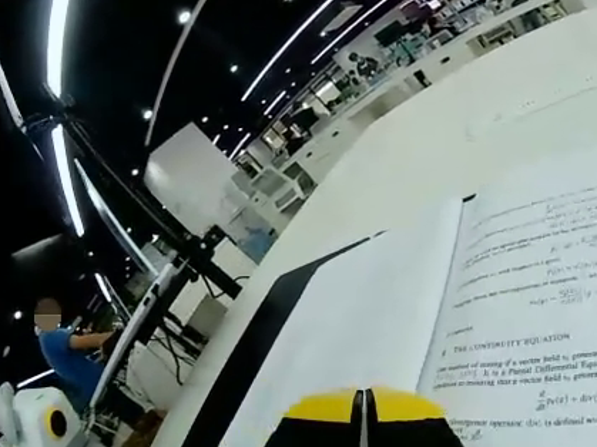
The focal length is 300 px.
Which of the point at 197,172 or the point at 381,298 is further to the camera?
the point at 197,172

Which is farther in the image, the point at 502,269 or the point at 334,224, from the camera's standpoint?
the point at 334,224

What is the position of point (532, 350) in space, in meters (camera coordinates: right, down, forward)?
(0.083, 0.045, 0.077)

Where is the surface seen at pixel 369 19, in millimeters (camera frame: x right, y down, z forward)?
(1155, -4121, 4880)

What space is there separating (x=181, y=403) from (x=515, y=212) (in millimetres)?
473

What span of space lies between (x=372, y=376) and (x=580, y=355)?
0.104m

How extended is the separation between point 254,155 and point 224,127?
0.858 m

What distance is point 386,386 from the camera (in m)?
0.125

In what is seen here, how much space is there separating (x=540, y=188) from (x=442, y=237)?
73 millimetres

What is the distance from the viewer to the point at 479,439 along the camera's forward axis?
0.069m

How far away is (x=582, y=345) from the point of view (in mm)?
61

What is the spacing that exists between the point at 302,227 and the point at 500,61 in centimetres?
53.9

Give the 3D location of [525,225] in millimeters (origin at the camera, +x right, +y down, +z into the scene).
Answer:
(116, -2, 125)

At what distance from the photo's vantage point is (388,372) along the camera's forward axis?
0.432ft

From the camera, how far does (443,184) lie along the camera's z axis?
10.07 inches

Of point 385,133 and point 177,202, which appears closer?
point 385,133

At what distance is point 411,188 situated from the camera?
1.008ft

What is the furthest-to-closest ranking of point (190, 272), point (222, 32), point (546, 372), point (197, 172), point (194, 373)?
point (197, 172) > point (222, 32) > point (190, 272) > point (194, 373) > point (546, 372)

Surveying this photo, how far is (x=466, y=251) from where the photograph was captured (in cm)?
15.1

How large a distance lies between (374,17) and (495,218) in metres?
6.351

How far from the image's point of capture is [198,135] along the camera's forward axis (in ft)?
15.777

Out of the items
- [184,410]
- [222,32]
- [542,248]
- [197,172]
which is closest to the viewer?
[542,248]

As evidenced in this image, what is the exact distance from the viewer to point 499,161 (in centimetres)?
20.7
